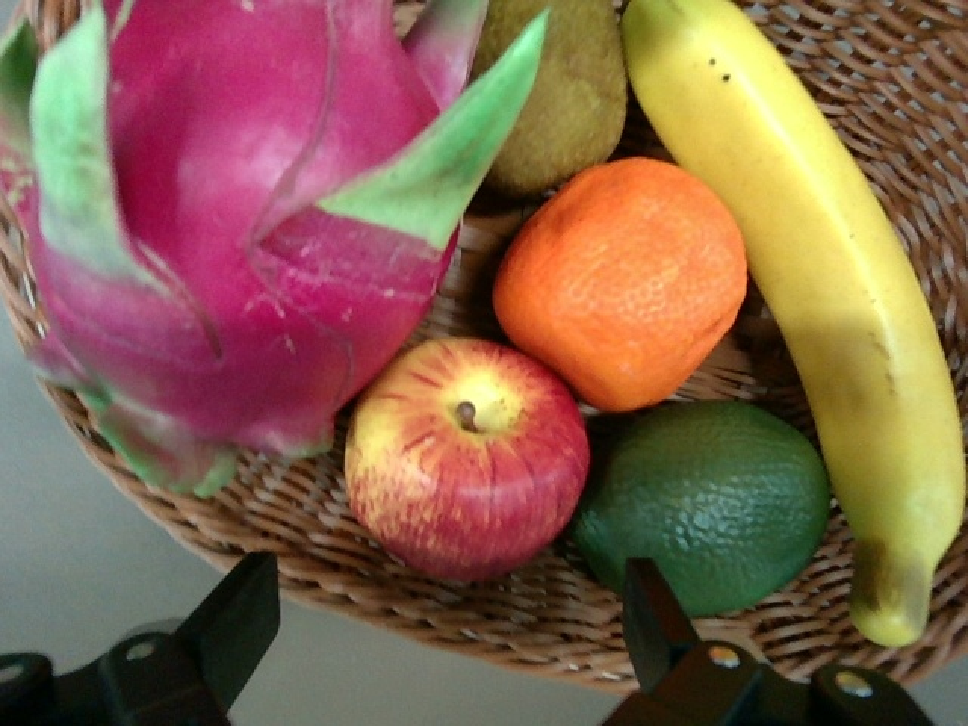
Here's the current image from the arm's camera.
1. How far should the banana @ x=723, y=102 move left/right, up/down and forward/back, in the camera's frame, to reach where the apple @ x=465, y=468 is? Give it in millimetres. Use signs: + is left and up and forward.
(+72, -100, -12)
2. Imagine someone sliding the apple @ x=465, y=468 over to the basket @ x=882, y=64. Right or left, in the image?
right
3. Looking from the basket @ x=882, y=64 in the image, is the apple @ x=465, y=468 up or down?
down
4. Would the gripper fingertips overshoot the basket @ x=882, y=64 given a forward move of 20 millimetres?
nope
